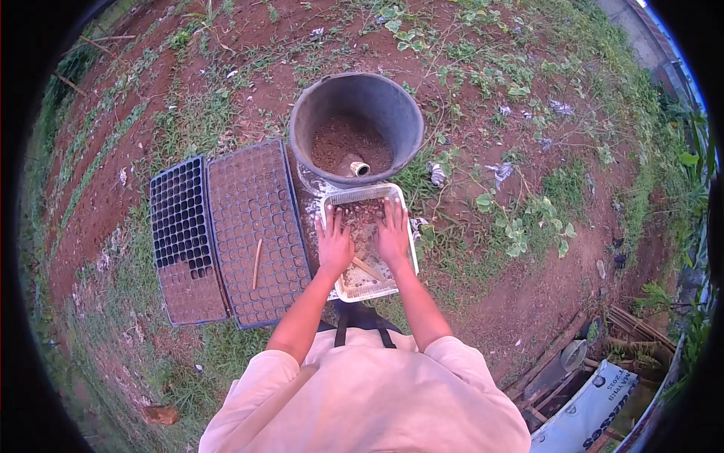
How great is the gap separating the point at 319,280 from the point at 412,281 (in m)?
0.200

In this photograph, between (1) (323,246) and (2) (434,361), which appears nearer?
(2) (434,361)

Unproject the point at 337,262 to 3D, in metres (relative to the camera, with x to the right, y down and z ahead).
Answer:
(-0.078, 0.080, 0.533)

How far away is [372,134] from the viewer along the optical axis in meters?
0.693

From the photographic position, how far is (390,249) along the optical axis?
0.566 meters

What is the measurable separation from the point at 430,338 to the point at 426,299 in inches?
3.16

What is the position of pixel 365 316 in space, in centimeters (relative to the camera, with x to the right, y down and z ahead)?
(-1.8, 29.8, 74.2)

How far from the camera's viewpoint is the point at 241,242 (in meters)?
0.584

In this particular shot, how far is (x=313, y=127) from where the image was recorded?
0.581m

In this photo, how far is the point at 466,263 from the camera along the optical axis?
1.437m

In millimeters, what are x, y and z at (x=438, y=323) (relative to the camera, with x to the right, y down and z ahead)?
(124, 176, 388)

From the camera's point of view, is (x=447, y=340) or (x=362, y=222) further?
(x=362, y=222)

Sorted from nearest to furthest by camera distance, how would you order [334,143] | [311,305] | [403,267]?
[311,305] → [403,267] → [334,143]

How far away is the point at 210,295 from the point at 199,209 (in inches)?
10.36

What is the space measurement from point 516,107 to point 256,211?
227.2 centimetres

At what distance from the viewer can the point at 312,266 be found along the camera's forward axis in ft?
2.090

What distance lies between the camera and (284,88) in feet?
4.256

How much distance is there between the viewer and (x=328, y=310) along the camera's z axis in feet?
4.282

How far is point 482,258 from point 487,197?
97.3 cm

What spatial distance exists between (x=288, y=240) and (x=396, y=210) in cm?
30.4

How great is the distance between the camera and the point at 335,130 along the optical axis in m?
0.645

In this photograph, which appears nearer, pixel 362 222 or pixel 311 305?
pixel 311 305

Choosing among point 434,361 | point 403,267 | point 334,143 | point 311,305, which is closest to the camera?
point 434,361
